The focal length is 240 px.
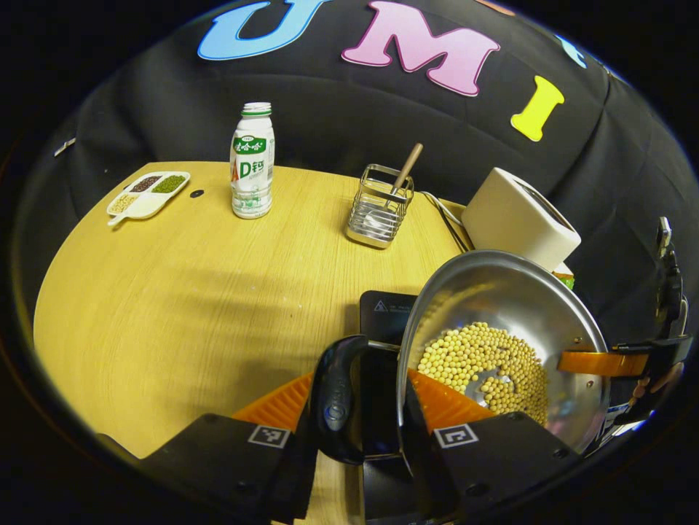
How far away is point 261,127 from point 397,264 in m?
0.29

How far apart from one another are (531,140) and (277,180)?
739mm

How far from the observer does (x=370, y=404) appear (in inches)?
4.80

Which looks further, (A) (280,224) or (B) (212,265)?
(A) (280,224)

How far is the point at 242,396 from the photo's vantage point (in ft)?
0.56

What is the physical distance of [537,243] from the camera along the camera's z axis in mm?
253

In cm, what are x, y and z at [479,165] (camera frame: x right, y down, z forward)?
(37.0, -32.2, 54.2)

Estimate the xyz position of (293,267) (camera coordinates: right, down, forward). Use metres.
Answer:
(-0.073, 0.008, 0.294)

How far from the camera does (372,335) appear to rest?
7.15 inches

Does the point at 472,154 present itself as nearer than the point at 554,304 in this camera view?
No

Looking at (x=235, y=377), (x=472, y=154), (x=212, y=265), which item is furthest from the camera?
(x=472, y=154)

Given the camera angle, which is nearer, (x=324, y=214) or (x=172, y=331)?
(x=172, y=331)

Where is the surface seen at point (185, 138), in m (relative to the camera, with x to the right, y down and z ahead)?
(-0.440, -0.370, 0.415)

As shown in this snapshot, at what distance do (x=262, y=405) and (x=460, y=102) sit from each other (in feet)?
2.29

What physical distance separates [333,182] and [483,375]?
1.533ft

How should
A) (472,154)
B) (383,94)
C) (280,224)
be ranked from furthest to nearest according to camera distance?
(472,154), (383,94), (280,224)

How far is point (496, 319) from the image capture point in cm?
22.4

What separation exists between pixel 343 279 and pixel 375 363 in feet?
0.53

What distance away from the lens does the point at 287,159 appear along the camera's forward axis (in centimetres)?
54.3

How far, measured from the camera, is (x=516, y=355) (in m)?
0.20

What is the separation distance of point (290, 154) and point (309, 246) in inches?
14.62

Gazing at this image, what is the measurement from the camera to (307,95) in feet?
1.33

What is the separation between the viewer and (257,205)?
32.8cm
